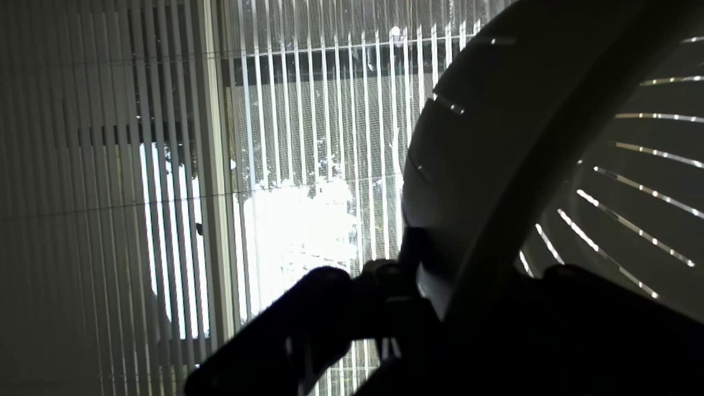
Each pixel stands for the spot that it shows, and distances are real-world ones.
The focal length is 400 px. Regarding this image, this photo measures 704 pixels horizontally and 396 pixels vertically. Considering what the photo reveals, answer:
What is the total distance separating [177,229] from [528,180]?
791 millimetres

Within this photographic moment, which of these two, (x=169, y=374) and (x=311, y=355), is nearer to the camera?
(x=311, y=355)

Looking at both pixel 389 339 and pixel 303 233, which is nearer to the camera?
pixel 389 339

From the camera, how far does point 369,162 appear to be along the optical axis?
0.75m

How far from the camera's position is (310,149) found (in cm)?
75.2

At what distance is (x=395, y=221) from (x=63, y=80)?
0.67m

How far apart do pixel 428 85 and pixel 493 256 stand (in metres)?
0.67

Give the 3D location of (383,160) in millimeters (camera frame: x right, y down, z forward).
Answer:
(52, -75, 746)

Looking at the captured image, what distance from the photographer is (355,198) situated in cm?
76.1

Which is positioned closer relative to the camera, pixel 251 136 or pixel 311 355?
pixel 311 355

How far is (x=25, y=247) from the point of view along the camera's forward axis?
0.80 meters

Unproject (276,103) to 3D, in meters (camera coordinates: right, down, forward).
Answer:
(-0.145, -0.180, 0.743)

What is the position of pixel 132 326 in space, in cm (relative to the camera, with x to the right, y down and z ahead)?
(-44.9, 25.3, 81.4)

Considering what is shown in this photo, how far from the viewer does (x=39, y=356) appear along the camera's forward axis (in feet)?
2.73

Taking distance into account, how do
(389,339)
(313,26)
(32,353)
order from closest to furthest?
(389,339)
(313,26)
(32,353)

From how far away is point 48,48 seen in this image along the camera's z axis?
740 millimetres

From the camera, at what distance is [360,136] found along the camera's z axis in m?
0.74

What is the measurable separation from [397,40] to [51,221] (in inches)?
29.20

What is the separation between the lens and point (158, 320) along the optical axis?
0.81 meters

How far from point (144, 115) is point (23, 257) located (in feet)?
1.26

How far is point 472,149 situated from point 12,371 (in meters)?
1.11

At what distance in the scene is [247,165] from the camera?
0.76 metres

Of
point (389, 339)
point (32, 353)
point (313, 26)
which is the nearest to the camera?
point (389, 339)
